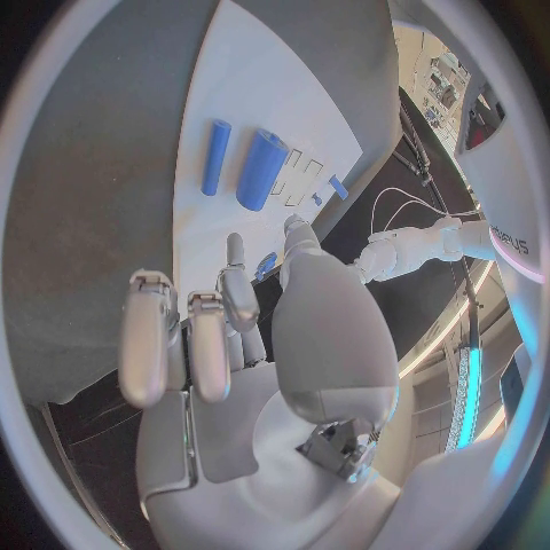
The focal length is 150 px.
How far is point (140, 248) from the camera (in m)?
0.121
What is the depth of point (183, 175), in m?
0.105
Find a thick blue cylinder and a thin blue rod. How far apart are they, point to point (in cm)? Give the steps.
Thick blue cylinder: pixel (260, 170), depth ≈ 12.5 cm
Thin blue rod: pixel (214, 156), depth ≈ 9.7 cm
Offset in the image plane ≈ 3.3 cm
Depth offset = 12.5 − 9.7 = 2.8 cm
Straight-line distance = √(offset in the image plane² + depth offset²) = √(3.3² + 2.8²) = 4.3 cm
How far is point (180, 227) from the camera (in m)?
0.141
